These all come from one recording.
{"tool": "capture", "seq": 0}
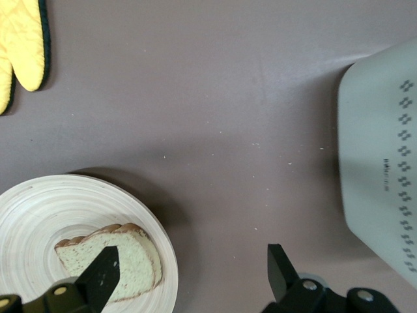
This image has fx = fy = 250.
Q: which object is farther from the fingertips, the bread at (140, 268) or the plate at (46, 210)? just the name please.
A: The plate
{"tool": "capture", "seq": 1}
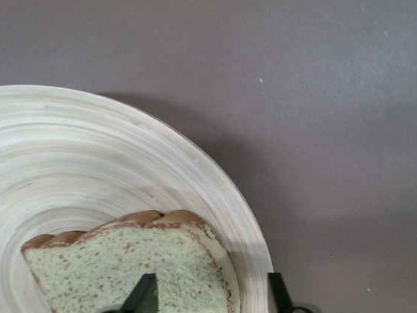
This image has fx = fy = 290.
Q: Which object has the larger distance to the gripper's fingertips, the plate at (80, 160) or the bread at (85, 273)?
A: The plate
